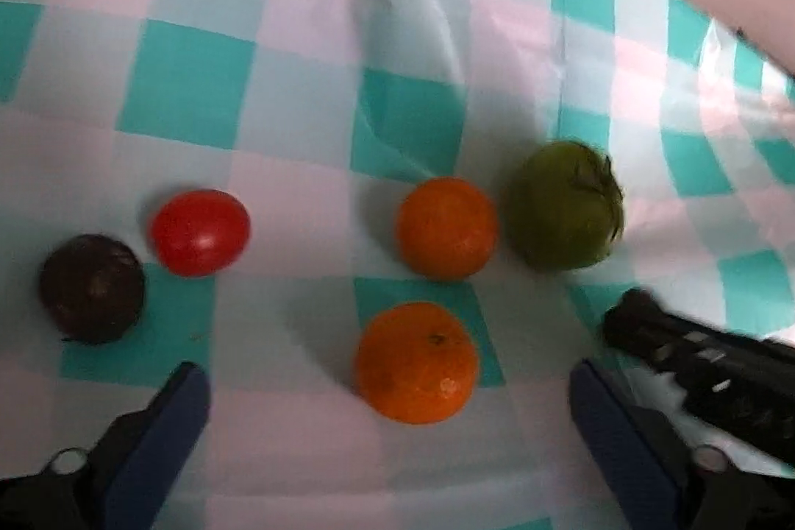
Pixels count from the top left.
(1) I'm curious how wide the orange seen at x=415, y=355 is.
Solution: 3.9 cm
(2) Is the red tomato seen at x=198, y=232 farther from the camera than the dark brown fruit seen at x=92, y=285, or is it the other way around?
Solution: the red tomato
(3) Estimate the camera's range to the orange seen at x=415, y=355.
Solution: 13.2 cm
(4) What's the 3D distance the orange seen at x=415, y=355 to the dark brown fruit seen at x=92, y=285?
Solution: 10.4 cm
